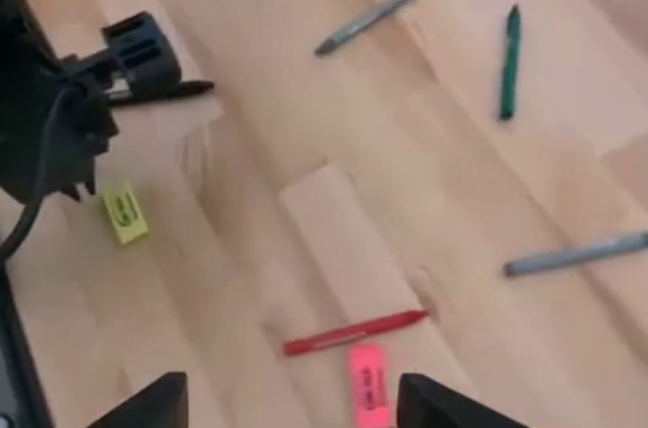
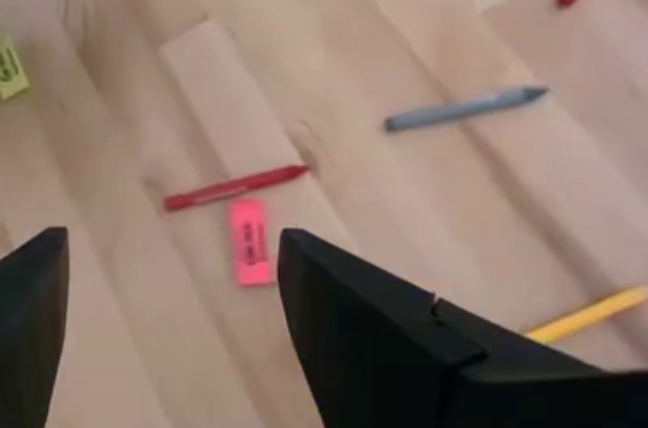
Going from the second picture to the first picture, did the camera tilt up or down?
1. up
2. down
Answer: 1.
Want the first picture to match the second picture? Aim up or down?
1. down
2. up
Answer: 1.
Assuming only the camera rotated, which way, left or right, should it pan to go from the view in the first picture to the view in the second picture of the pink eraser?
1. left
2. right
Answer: 2.
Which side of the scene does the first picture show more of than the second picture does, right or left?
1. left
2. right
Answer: 1.
